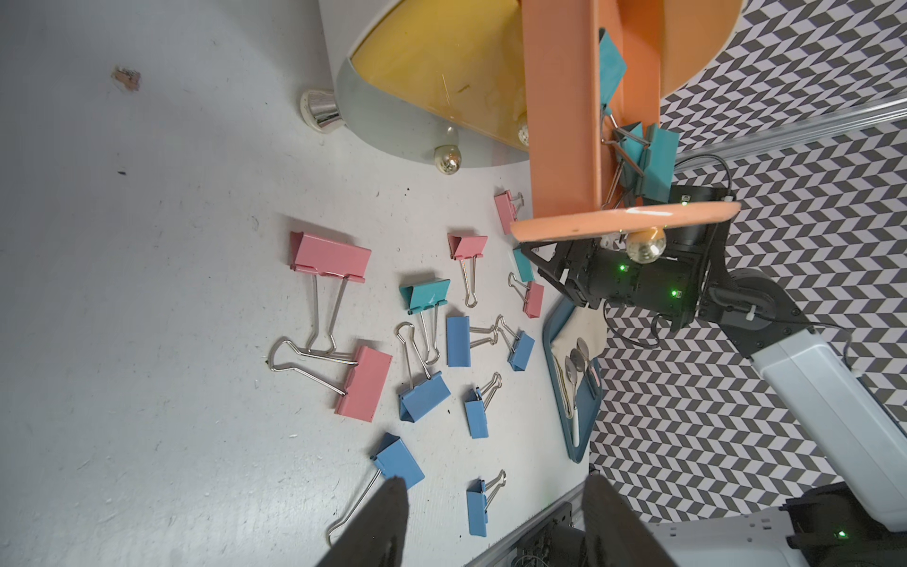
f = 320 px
Query: Which side of the image would the blue tray located at <590, 396> move toward on its way to the pink clip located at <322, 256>, the left or the right?
Result: Left.
Query: Toward the blue tray located at <590, 396>: does the pink clip go closer to the camera or farther from the camera?
Result: Farther.
Query: I'm curious, is the pink clip narrower than 1 cm? Yes or no?
Result: No.
Query: To reach the blue tray located at <590, 396>, which vertical direction in the picture must the pink clip travel?
Result: Down.
